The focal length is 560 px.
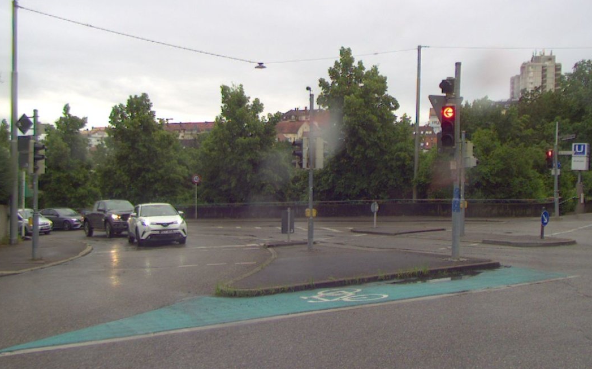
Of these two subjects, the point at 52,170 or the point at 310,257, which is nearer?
the point at 310,257

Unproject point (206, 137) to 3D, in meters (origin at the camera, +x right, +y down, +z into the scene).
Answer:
(-6.46, -3.21, 39.61)

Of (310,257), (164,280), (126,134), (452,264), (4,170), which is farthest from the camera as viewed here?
(126,134)

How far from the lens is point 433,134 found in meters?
11.7

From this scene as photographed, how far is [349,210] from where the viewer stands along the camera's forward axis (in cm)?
3389

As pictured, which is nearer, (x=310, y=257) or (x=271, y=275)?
(x=271, y=275)

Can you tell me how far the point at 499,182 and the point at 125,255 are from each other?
21.8 metres

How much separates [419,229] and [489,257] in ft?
28.1

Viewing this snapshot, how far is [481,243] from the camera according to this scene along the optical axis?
1500 centimetres

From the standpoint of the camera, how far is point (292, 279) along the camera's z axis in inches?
351

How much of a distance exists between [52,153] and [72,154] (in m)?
2.16

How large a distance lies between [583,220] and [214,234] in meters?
14.3

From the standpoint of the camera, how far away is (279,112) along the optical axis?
40483 mm

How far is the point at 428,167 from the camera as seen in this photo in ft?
102

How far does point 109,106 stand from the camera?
43.8 meters

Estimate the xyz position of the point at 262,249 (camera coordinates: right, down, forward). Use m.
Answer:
(-0.93, 1.73, 15.49)

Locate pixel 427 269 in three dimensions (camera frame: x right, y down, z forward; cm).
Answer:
(243, 152, 1037)

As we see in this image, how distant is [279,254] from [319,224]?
12.3 meters

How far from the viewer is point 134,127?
142 ft

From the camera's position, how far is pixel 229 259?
1324 centimetres

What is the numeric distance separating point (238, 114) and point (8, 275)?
1152 inches

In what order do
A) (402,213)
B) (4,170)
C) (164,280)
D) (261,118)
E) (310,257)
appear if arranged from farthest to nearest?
1. (261,118)
2. (402,213)
3. (4,170)
4. (310,257)
5. (164,280)

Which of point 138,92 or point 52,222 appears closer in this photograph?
point 52,222
